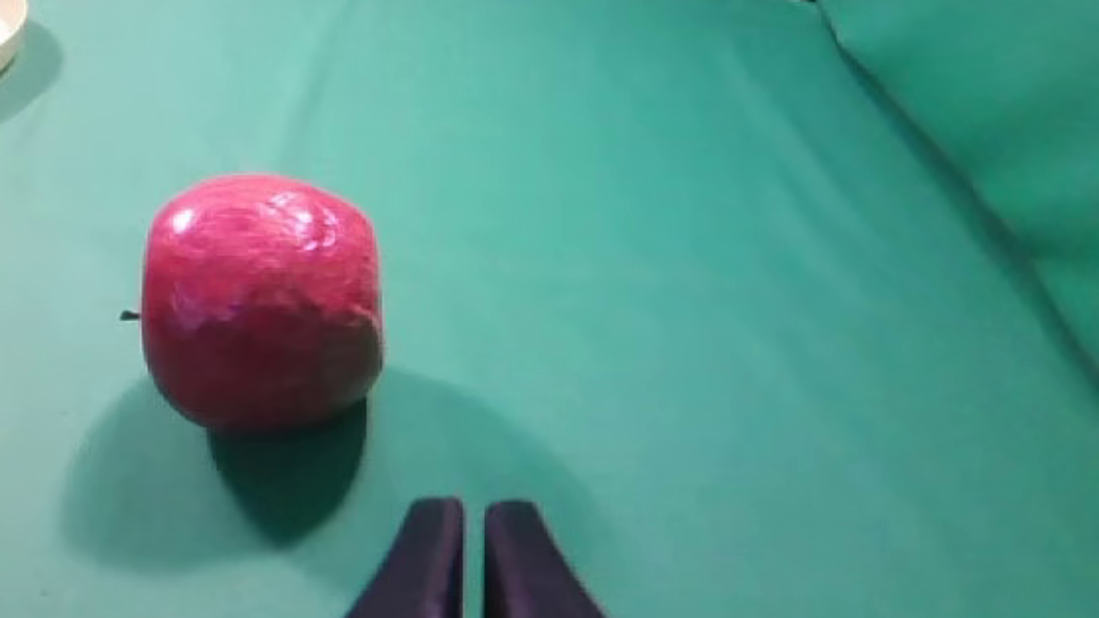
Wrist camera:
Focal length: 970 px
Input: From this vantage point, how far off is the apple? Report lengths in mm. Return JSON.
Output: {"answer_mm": 267}
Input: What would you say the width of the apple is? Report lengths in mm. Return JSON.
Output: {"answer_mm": 66}
